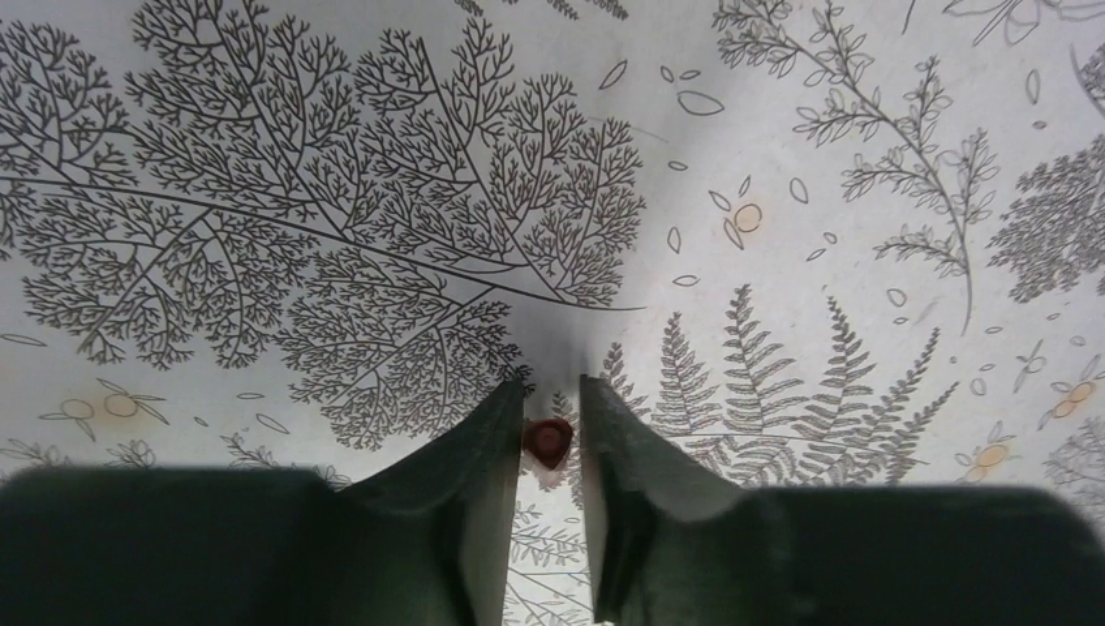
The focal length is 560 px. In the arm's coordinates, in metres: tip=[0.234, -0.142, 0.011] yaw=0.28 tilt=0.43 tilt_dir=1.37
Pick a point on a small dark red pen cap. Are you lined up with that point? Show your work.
Small dark red pen cap: at (547, 440)
Spot straight below the gripper: (545, 384)
Gap right in the picture: about -0.001 m
Gap up in the picture: about -0.013 m
Picture right, in the arm's axes = (cos(yaw), sin(yaw)) = (cos(0.28), sin(0.28)) = (0.961, 0.276)
Picture up, in the arm's axes = (-sin(yaw), cos(yaw)) = (-0.276, 0.961)
Move = gap right * picture right + gap up * picture up = -0.001 * (0.961, 0.276) + (-0.013) * (-0.276, 0.961) = (0.003, -0.013) m
Goal = tip + move = (0.234, -0.142) + (0.003, -0.013) = (0.237, -0.155) m
Distance to move = sqrt(0.003^2 + (-0.013)^2) = 0.013 m
Lined up (within 0.02 m)? 0.013 < 0.02, so yes
